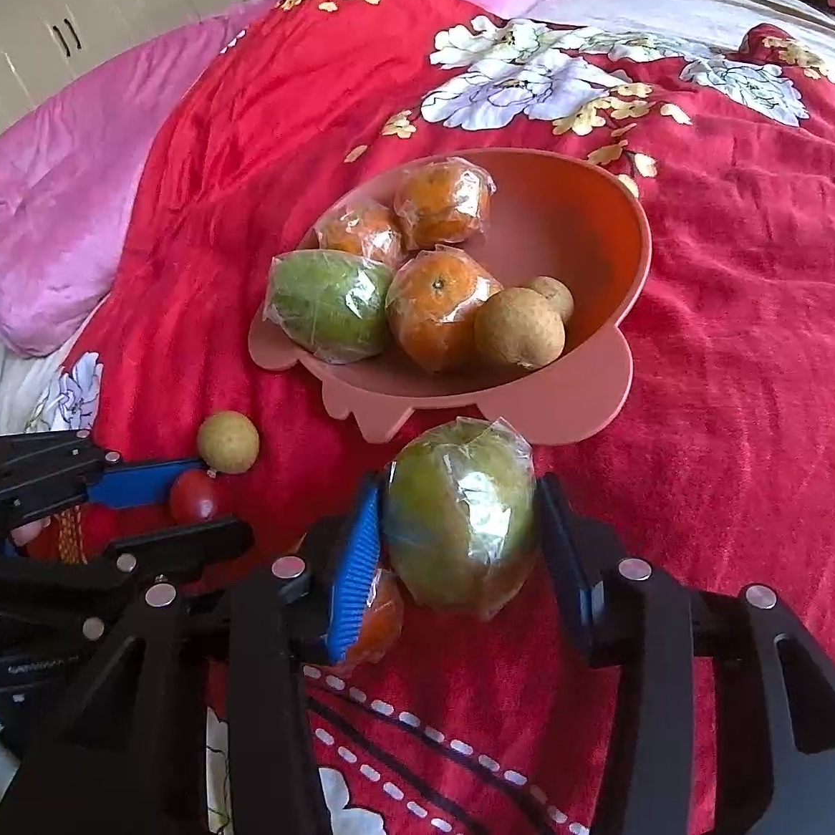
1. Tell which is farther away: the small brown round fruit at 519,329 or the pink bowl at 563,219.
the pink bowl
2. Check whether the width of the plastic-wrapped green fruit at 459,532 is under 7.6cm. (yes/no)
yes
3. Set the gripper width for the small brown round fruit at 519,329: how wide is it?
2.8cm
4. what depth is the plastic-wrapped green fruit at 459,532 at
9.3cm
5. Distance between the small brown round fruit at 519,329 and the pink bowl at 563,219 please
7.8cm
